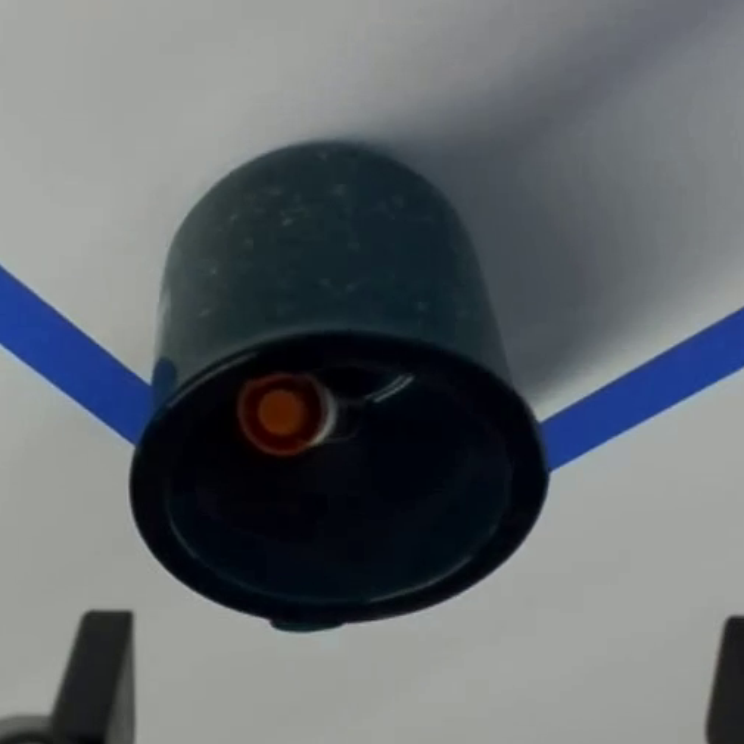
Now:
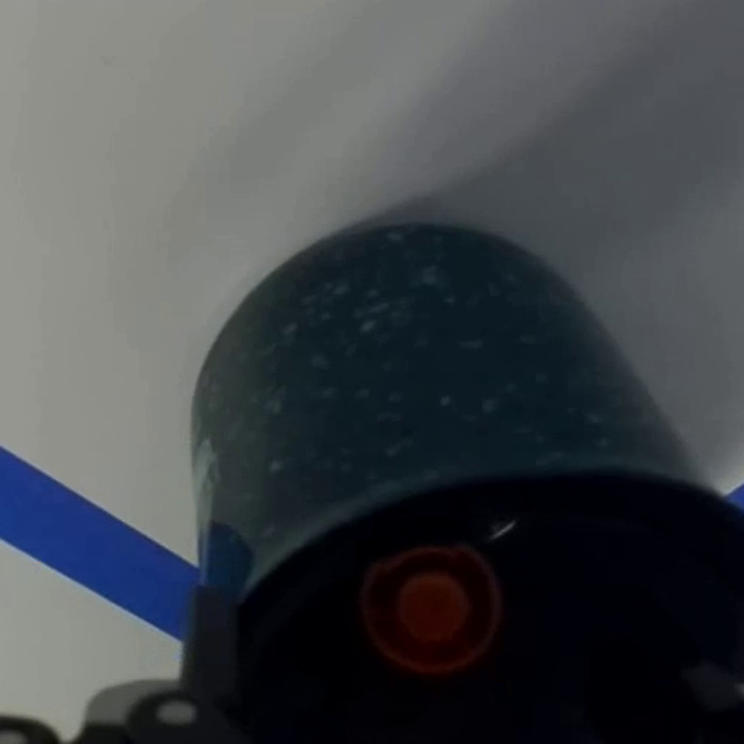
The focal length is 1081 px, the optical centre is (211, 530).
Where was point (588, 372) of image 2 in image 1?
[436, 270]
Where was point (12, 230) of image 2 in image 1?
[43, 109]
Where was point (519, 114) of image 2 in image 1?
[429, 70]
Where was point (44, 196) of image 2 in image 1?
[69, 87]
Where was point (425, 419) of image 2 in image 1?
[310, 287]
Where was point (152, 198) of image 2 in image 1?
[150, 98]
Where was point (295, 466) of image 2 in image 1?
[219, 309]
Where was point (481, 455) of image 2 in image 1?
[339, 316]
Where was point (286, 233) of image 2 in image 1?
[248, 138]
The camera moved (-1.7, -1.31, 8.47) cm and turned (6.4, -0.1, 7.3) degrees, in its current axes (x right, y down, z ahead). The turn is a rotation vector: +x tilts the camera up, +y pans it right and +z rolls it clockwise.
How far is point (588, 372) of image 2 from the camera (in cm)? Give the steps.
Same point in image 1: (436, 270)
Lens distortion: small
With the camera's turn undone = (436, 270) rotated by (-6.4, 0.1, -7.3) degrees = (407, 369)
Disparity in x = 407 - 588 = -181 px
Pixels from centre = 407 - 211 = 196 px
Depth = (focal length * move right - pixels from centre * move ahead) / disparity = (1081 * (-1.7) - 196 * 8.47) / (-181) = (-1837.7 - 1660.12) / (-181) = -3497.82 / (-181) = 19.3 cm
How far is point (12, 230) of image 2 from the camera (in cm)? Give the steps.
Same point in image 1: (43, 109)
Lens distortion: small
With the camera's turn undone = (43, 109) rotated by (-6.4, 0.1, -7.3) degrees = (8, 266)
Disparity in y = 266 - 230 = 36 px
Pixels from centre = 266 - 530 = -264 px
Depth = (focal length * move down - pixels from centre * move ahead) / disparity = (1081 * (-1.31) - (-264) * 8.47) / 36 = (-1416.11 - (-2236.08)) / 36 = 819.97 / 36 = 22.8 cm
